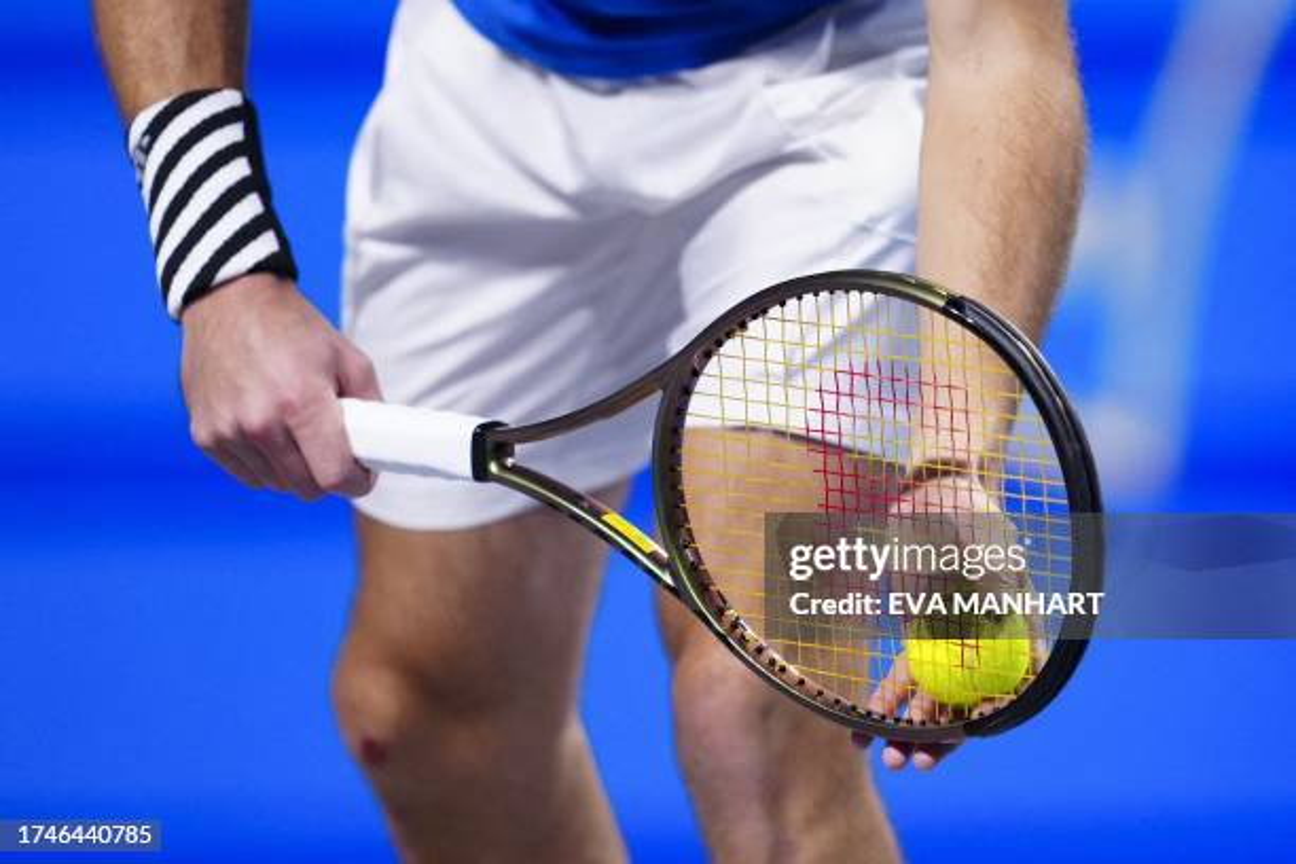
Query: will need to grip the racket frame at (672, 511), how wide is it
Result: The racket frame at (672, 511): about 0.22 meters.
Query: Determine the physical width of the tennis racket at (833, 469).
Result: Just about 0.23 meters.
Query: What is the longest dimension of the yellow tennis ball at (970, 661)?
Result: My estimate is 0.06 meters.
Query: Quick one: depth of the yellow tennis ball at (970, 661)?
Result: It's roughly 1.66 meters from the lens.
